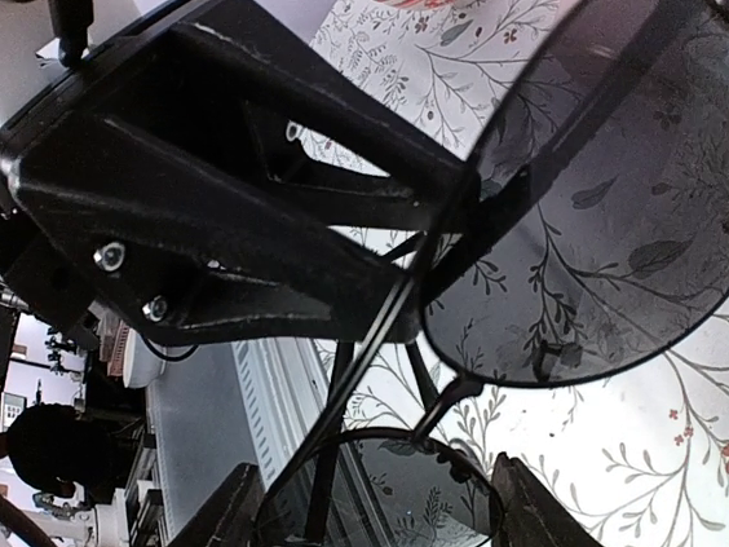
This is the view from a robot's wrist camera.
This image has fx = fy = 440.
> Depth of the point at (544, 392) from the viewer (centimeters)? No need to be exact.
Roughly 19 cm.
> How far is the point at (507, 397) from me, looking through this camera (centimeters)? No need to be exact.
Roughly 20 cm.
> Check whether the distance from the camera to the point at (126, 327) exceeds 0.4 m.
Yes.
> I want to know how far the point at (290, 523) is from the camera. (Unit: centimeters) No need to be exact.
Roughly 8 cm.
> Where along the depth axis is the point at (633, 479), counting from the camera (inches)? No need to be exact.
Roughly 6 in.
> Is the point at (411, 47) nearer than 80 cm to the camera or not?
Yes.
